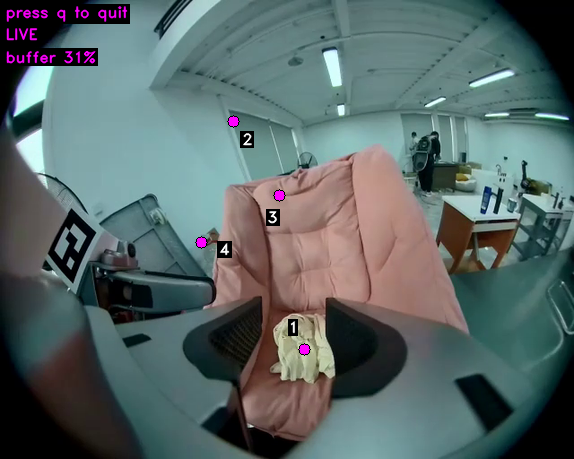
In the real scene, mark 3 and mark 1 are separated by 0.5 m, point to point.
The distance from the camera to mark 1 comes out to 0.3 m.
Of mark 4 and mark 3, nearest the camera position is mark 3.
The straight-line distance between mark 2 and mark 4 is 2.2 m.
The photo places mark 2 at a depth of 2.0 m.
